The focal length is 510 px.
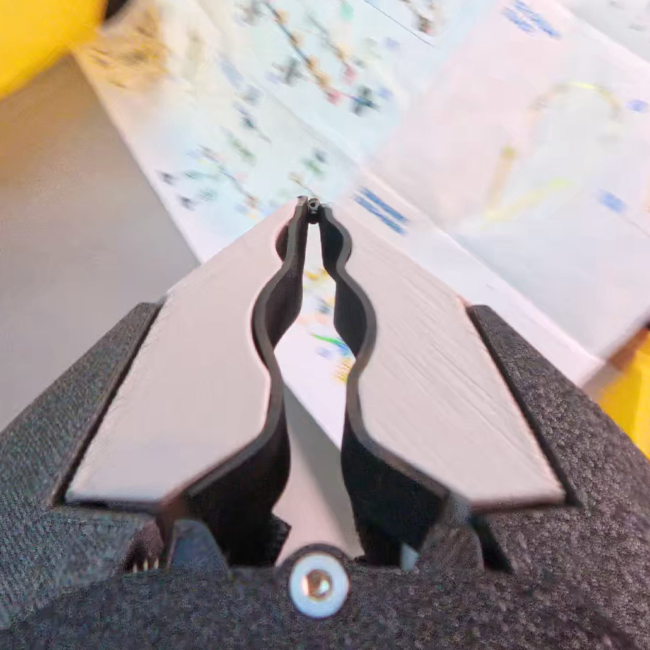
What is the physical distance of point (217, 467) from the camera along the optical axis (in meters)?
0.070

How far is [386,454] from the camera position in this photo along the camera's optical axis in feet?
0.237

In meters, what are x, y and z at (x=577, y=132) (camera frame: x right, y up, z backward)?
(0.148, 0.116, -0.287)

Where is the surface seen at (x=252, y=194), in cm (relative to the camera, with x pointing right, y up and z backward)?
(-5.7, 10.6, -38.6)

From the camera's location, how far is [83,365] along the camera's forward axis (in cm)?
8.4

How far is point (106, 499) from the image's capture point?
6.7 centimetres

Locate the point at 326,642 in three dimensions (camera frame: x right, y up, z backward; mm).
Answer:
(0, -30, -54)

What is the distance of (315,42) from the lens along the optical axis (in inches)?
12.54

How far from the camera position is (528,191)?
11.87 inches

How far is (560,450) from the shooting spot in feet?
0.241

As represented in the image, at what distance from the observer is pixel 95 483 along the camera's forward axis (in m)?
0.068

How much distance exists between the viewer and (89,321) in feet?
0.989
